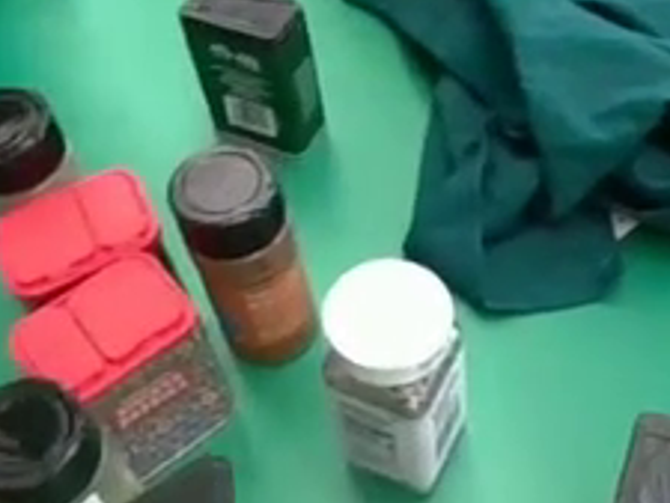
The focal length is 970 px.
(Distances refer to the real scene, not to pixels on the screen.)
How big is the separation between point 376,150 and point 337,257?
74 mm

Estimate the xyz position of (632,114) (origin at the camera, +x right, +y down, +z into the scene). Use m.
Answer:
(0.136, -0.062, 0.434)

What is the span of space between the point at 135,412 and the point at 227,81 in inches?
7.81

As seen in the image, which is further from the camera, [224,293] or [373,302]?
[224,293]

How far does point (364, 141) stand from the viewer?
0.539m

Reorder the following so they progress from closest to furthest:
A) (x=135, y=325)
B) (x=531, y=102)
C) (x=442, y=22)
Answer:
(x=135, y=325)
(x=531, y=102)
(x=442, y=22)

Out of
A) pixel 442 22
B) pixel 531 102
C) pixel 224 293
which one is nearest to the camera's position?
pixel 224 293

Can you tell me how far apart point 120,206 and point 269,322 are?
80 mm

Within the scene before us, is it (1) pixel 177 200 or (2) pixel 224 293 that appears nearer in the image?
(1) pixel 177 200

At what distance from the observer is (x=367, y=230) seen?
0.501 metres

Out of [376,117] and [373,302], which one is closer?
[373,302]

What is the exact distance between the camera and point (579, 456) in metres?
0.410

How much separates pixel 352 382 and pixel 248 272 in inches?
3.05

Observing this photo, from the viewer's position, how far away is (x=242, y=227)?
0.378 metres

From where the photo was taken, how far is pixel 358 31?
593 mm

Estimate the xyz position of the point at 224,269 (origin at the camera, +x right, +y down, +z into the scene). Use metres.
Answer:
(-0.044, 0.008, 0.398)

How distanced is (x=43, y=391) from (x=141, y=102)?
10.82 inches

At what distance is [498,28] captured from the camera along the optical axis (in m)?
0.500

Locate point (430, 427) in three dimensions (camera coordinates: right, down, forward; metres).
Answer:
(0.037, 0.067, 0.360)

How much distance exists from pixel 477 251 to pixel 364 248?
6.2cm

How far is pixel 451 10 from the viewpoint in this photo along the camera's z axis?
21.00 inches

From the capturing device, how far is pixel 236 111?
534mm

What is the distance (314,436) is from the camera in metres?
0.433
